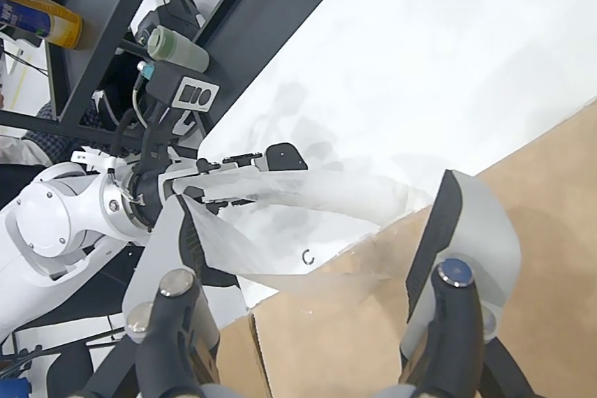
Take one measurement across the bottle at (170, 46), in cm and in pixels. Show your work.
True size ≈ 15.1 cm
Endpoints: (148, 39), (209, 59)
Size in pixels = √((209 − 148)² + (59 − 39)²) = 64 px
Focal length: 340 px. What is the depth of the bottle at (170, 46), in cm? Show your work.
Distance from the camera = focal length × true size / size in pixels = 340 × 15.1 / 64 = 80.2 cm
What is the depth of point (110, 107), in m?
1.151
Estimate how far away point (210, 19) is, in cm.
89.9
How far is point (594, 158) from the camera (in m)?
0.127
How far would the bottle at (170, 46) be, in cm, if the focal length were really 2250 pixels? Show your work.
Distance from the camera = focal length × true size / size in pixels = 2250 × 15.1 / 64 = 530.9 cm
